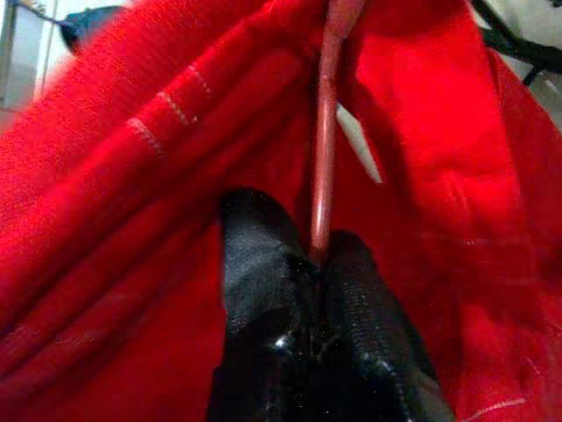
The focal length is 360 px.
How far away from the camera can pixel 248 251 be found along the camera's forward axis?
70 mm

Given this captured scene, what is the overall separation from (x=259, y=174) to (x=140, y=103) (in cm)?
4.3

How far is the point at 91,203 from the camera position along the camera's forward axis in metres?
0.061

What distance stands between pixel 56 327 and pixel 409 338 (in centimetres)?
6.5

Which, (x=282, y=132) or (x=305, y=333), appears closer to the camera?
(x=305, y=333)

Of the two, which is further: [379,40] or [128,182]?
[379,40]

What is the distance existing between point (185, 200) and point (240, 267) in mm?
23

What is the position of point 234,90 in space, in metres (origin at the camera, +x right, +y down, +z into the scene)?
(-0.009, -0.023, 0.071)

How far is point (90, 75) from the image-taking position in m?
0.058

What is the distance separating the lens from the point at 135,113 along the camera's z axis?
0.198 feet

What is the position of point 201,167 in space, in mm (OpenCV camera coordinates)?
(-17, -9, 78)

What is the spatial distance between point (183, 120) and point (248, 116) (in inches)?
0.75

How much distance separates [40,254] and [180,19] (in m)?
0.046

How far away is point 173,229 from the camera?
8.3 centimetres

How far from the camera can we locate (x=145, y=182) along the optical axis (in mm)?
66

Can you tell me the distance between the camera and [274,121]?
3.55 inches

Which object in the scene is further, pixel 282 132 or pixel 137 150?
pixel 282 132

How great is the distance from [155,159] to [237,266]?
0.083 ft

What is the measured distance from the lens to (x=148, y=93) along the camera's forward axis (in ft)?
0.199

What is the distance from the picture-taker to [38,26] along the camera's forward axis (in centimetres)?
51.0

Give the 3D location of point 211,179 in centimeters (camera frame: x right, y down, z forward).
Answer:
(-1.6, -0.6, 8.4)
